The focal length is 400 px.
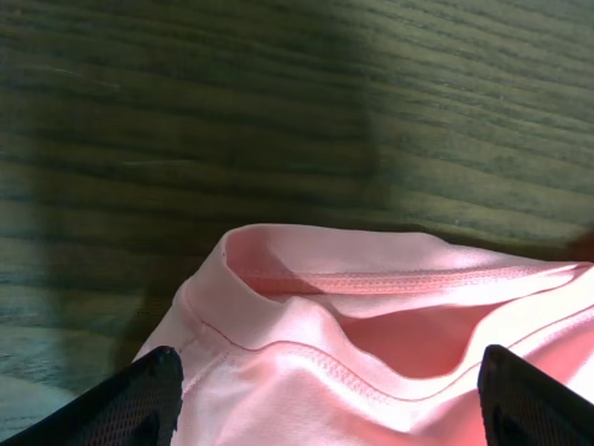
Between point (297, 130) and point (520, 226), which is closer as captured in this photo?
point (297, 130)

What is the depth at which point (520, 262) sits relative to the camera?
0.147 meters

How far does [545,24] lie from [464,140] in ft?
0.194

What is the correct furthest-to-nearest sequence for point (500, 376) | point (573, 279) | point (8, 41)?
1. point (573, 279)
2. point (8, 41)
3. point (500, 376)

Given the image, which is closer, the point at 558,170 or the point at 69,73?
the point at 69,73

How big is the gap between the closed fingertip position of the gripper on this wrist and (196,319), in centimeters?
4.0

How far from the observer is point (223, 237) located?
0.117m

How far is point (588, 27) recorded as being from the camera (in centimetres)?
15.5

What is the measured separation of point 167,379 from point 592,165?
17.9cm

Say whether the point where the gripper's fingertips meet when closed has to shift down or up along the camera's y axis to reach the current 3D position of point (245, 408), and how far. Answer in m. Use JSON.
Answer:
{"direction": "down", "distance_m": 0.023}

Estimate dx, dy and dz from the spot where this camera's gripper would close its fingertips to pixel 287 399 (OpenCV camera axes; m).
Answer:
(-0.008, 0.022, 0.031)

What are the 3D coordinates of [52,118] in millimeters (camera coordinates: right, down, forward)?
(-65, -28, 111)

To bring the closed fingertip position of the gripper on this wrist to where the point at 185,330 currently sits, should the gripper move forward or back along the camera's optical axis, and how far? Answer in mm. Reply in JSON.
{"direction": "forward", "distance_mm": 20}

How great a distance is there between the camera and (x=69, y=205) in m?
0.114

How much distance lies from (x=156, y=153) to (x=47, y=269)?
0.043 m

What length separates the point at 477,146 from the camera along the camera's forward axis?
0.145 metres

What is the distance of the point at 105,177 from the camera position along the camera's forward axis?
0.379 ft

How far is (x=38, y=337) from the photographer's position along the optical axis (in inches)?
4.51

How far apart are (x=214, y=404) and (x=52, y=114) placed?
93mm

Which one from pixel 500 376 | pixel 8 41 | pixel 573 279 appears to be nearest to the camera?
pixel 500 376

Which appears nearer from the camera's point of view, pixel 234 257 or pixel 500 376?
pixel 500 376

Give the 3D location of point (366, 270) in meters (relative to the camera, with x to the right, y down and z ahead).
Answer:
(0.023, 0.016, 0.132)

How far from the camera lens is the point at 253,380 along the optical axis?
0.398 ft

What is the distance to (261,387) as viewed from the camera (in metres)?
0.123

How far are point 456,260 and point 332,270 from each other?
47 millimetres

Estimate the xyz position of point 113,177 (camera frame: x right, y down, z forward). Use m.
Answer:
(-0.051, -0.013, 0.116)
